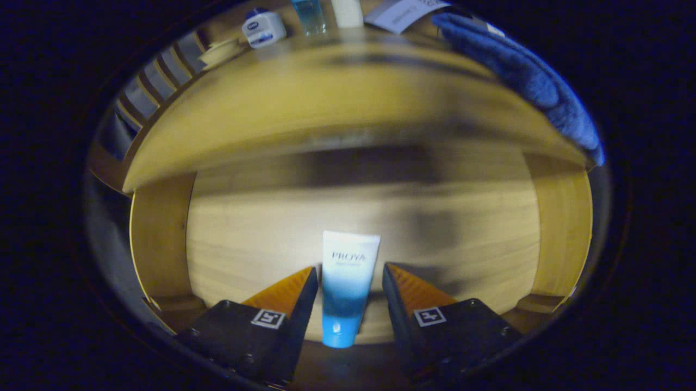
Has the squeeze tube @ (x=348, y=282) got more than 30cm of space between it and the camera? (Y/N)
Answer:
N
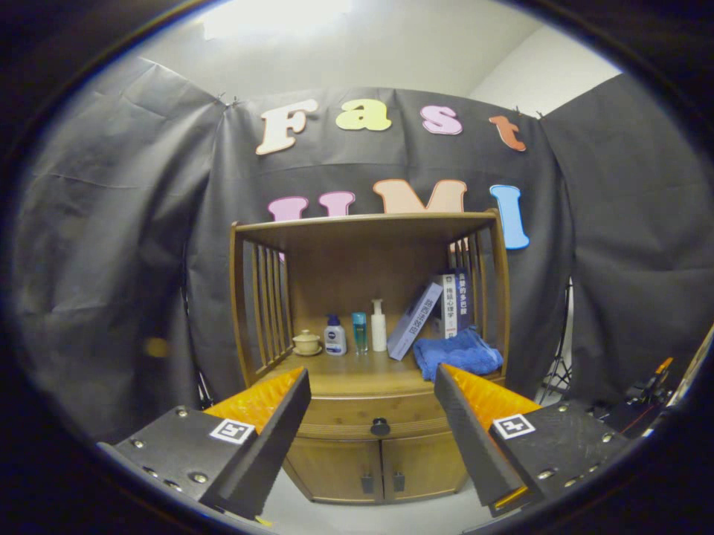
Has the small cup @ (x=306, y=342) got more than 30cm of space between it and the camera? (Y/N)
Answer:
Y
